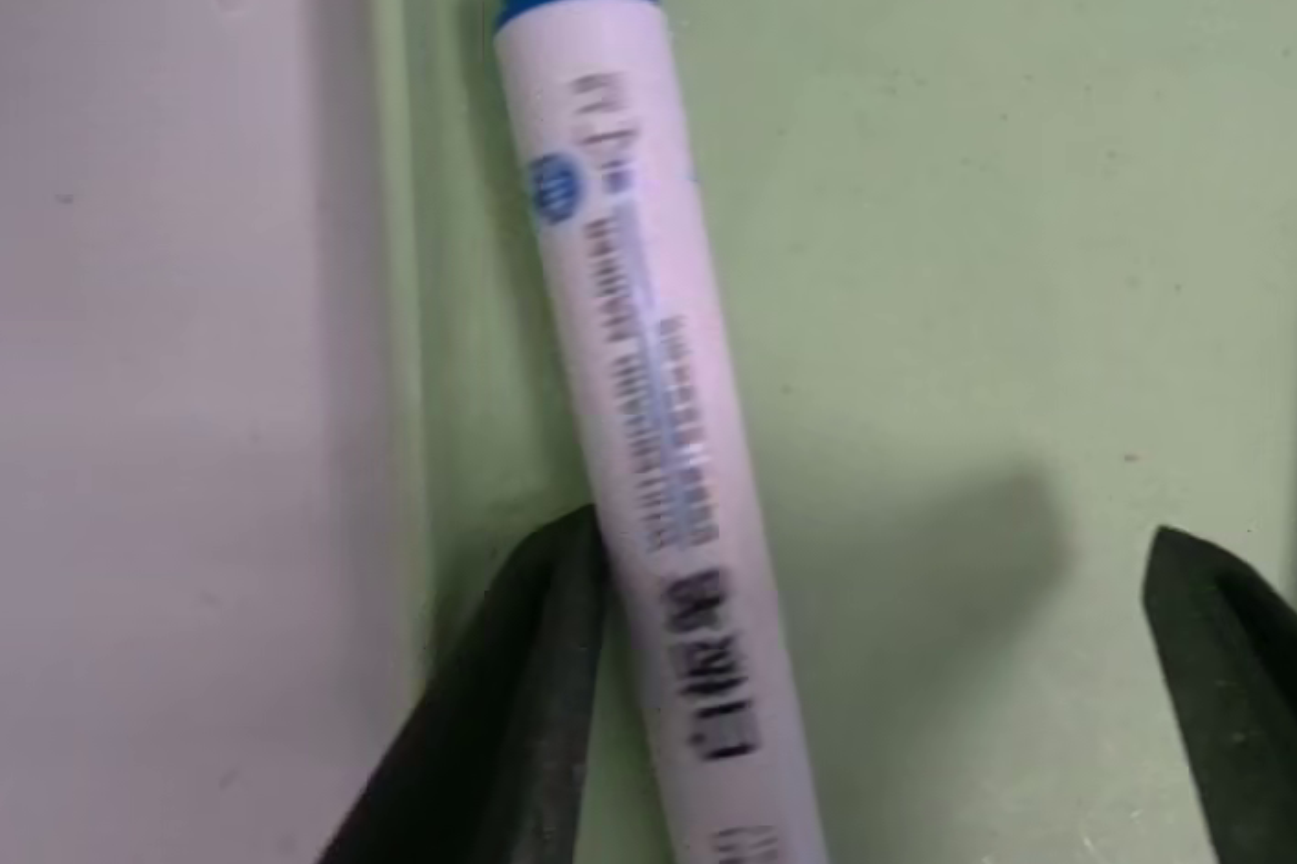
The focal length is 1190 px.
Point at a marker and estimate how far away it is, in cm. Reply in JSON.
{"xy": [586, 39], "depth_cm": 9.7}
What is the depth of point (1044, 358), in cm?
12.0
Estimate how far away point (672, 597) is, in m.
0.106
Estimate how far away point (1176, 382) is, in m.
0.123
